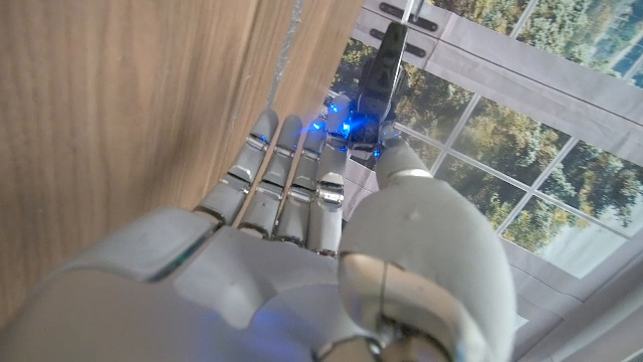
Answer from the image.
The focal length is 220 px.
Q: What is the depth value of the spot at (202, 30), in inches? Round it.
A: 7 in.
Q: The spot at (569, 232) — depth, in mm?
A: 484 mm or so.
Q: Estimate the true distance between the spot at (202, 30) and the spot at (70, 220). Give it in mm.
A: Looks like 156 mm.
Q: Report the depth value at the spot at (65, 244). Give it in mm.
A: About 157 mm.
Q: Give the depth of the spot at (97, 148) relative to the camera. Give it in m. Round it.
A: 0.15 m from the camera.
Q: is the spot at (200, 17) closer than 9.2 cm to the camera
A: Nope
